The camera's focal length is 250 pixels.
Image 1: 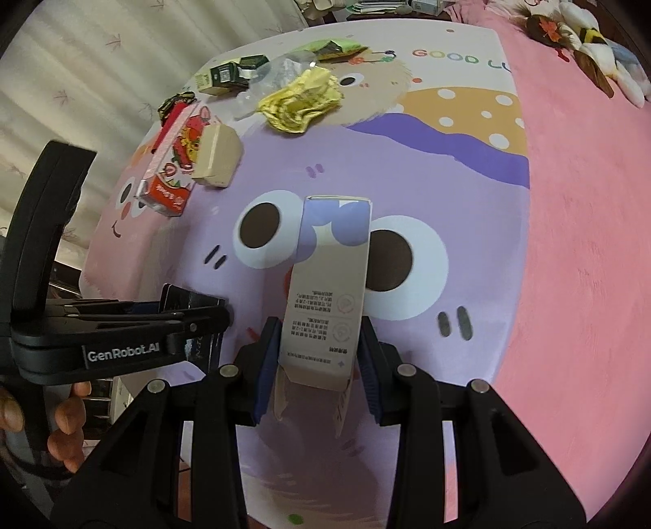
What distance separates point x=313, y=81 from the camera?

about 0.181 m

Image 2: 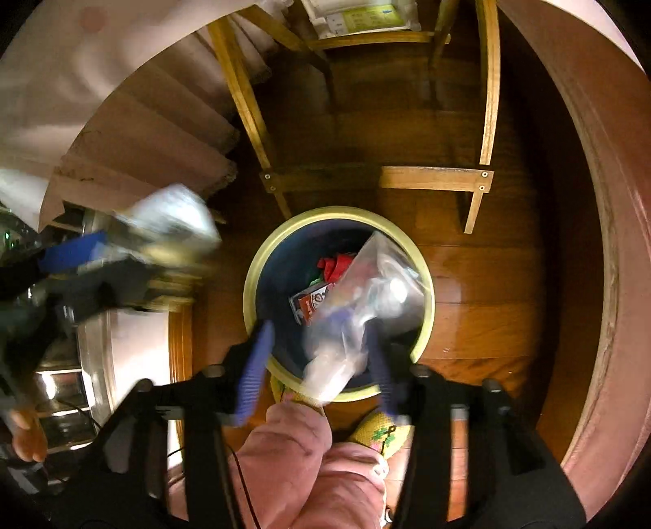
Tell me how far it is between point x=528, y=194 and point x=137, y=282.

about 0.667 m

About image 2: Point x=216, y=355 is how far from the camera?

about 0.620 m

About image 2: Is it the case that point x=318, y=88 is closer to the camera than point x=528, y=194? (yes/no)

no

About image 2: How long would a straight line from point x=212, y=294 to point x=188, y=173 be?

about 0.329 m

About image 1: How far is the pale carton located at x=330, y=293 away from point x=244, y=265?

about 0.116 m

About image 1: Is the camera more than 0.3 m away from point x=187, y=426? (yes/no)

no

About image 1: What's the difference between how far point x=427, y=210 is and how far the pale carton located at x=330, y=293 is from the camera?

about 0.055 m

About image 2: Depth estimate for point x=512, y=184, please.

about 0.434 m

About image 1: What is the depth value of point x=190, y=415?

about 0.062 m

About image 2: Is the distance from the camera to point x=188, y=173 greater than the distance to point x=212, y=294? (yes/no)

no

